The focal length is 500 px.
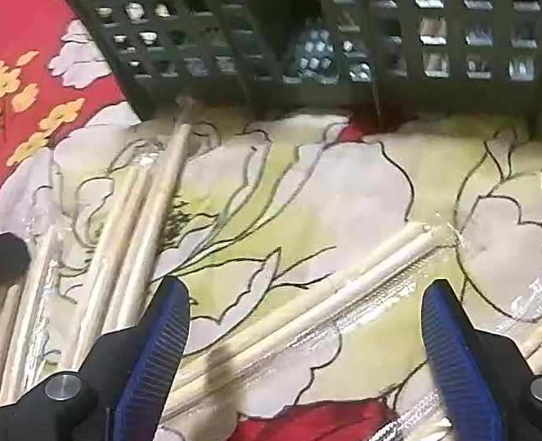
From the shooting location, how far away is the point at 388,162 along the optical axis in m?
0.160

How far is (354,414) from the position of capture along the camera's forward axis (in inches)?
4.91

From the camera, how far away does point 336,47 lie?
0.513 ft

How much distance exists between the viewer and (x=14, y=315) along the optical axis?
179 mm

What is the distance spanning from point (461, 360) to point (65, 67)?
0.854 feet

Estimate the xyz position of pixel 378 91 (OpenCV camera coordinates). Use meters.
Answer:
(0.037, -0.044, 0.166)

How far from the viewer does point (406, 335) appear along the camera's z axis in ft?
0.430

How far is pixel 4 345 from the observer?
172mm

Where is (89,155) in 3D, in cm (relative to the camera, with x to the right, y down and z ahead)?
(-8.1, -2.8, 21.3)

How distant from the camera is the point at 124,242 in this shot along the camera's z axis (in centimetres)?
17.8

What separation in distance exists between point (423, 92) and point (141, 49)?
4.28 inches

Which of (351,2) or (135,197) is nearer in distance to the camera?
(351,2)

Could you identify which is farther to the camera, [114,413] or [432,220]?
[432,220]

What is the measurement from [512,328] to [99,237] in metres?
0.145

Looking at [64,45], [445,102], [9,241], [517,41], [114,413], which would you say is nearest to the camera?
[114,413]

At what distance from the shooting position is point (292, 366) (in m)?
0.137

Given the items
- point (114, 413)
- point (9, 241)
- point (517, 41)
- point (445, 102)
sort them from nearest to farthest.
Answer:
point (114, 413), point (517, 41), point (445, 102), point (9, 241)

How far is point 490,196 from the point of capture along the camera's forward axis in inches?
5.60

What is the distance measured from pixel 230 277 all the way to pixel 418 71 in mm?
90

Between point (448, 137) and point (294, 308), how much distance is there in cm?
7.5

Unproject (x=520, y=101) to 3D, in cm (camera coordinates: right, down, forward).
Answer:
(8.2, -3.8, 14.8)

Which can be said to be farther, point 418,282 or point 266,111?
point 266,111

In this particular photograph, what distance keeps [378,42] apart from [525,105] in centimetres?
5.4
